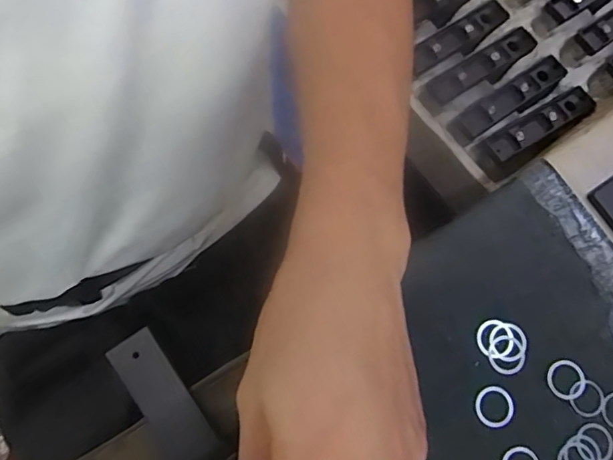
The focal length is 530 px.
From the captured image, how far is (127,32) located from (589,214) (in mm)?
332

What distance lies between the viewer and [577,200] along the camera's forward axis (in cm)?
38.7

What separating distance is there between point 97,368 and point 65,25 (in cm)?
29.5

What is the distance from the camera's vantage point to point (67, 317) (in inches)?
17.74

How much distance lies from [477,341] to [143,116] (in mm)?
259

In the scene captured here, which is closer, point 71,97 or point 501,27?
point 71,97

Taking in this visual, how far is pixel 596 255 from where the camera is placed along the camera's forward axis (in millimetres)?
378

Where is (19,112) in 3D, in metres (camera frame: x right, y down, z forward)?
(-0.136, -0.056, 0.256)

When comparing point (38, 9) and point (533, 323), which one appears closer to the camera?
point (38, 9)

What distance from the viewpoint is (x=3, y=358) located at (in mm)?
454

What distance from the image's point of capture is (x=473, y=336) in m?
0.360

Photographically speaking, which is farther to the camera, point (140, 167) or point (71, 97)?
point (140, 167)

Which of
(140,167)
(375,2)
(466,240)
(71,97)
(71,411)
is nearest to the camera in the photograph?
(71,97)

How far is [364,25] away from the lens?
295mm

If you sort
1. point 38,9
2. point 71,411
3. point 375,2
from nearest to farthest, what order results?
point 38,9 < point 375,2 < point 71,411

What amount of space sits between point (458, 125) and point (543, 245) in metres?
0.213

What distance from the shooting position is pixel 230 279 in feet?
1.575

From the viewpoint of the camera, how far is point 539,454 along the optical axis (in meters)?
0.340

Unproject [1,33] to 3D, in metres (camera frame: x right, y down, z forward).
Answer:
(-0.125, -0.081, 0.221)

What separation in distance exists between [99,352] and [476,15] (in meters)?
0.530

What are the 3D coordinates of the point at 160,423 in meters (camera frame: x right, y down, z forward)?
(-0.083, 0.110, 0.304)

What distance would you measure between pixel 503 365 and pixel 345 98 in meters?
0.213

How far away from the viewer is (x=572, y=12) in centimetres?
59.1
